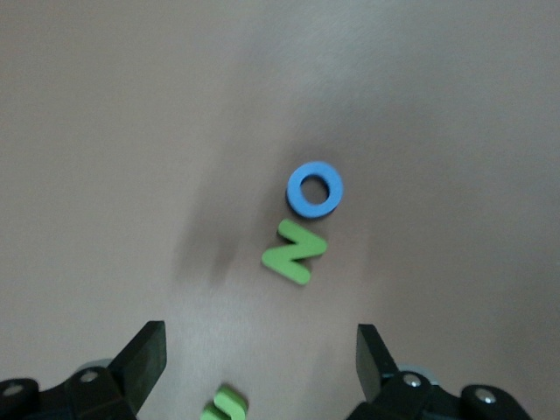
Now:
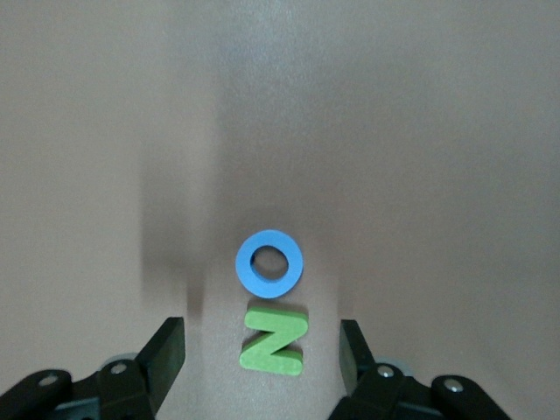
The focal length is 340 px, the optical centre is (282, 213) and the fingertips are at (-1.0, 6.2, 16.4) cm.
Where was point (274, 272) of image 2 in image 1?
[314, 199]
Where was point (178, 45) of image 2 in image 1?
out of view
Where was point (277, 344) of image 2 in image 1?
[296, 253]
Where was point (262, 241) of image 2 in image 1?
[315, 170]
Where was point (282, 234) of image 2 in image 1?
[332, 170]
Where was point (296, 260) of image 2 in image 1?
[336, 194]
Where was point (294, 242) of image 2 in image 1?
[340, 180]
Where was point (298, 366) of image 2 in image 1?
[307, 276]
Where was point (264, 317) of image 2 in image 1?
[295, 228]
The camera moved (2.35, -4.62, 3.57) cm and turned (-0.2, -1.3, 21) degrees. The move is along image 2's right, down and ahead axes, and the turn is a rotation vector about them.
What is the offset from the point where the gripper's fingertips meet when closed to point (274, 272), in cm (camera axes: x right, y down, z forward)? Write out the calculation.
In image 1: (314, 199)
Lens distortion: small
Corrected for the turn = (314, 199) rotated by (0.2, 1.3, -21) degrees = (314, 186)
Parallax in y = 186 − 272 = -86 px
Pixels from centre = 186 − 213 = -27 px
Depth = (focal length × move down − pixels from centre × move ahead) ÷ parallax = (340 × (-4.62) − (-27) × 3.57) ÷ (-86) = (-1570.8 − (-96.39)) ÷ (-86) = -1474.41 ÷ (-86) = 17.1 cm
Right of the camera = (x − centre x) × depth ÷ focal length = (274 − 282) × 17.1 ÷ 340 = -0.4 cm
Down from the camera = (y − centre y) × depth ÷ focal length = (272 − 213) × 17.1 ÷ 340 = 3.0 cm
From the fingertips = (right, down, depth) − fingertips = (-0.4, 3.0, 17.1) − (-1.0, 6.2, 16.4) = (0.6, -3.2, 0.7) cm
Is that point where the fingertips would close? no
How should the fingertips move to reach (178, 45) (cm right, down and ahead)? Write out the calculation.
In image 1: out of view, so can't triangulate
Depth by eye ≈ 16.9 cm
Right of the camera = (x − centre x) × depth ÷ focal length = (178 − 282) × 16.9 ÷ 340 = -5.2 cm
Down from the camera = (y − centre y) × depth ÷ focal length = (45 − 213) × 16.9 ÷ 340 = -8.4 cm
From the fingertips = (right, down, depth) − fingertips = (-5.2, -8.4, 16.9) − (-1.0, 6.2, 16.4) = (-4.2, -14.6, 0.5) cm
Is that point where the fingertips would close? no
